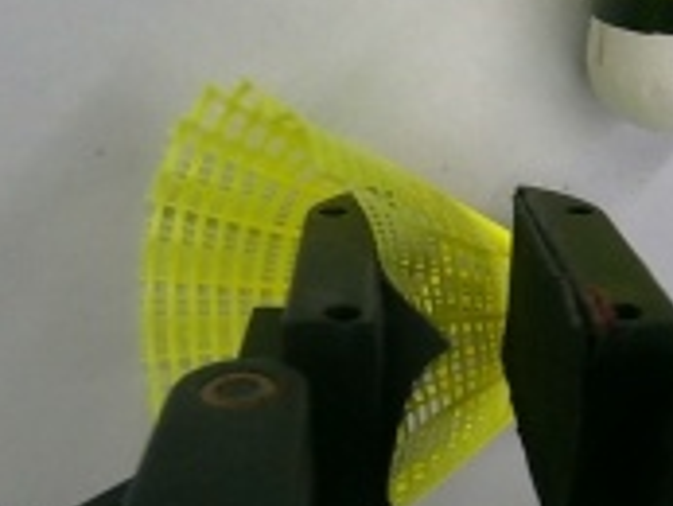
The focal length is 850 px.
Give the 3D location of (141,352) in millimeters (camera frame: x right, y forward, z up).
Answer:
(-31, 138, -16)

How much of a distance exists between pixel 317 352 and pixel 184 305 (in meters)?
0.05

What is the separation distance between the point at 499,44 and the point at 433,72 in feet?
0.04

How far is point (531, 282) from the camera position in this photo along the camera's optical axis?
0.330 feet

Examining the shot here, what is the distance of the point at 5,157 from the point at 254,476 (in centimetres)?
8.1

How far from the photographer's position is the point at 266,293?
127mm

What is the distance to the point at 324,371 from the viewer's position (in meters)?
0.08

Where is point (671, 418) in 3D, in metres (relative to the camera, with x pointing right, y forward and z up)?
(0.033, 0.080, -0.016)

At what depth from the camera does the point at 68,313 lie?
0.442ft

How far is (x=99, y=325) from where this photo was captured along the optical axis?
13.6 centimetres

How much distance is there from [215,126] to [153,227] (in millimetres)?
18

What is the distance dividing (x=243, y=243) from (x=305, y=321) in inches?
1.81

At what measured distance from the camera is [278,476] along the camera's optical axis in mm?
66

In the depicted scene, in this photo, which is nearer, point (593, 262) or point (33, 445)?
point (593, 262)

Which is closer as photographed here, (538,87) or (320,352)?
(320,352)

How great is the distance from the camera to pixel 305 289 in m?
0.09

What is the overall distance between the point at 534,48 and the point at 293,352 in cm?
8.5

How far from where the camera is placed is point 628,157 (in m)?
0.15

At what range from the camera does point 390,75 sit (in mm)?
139

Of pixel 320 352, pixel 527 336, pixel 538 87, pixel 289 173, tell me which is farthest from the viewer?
pixel 538 87

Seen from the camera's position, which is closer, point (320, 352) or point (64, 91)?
point (320, 352)

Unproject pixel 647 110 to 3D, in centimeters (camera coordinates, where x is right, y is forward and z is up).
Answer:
(4.9, 13.0, 2.2)

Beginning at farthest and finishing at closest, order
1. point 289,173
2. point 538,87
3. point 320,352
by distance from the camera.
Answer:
point 538,87 > point 289,173 > point 320,352
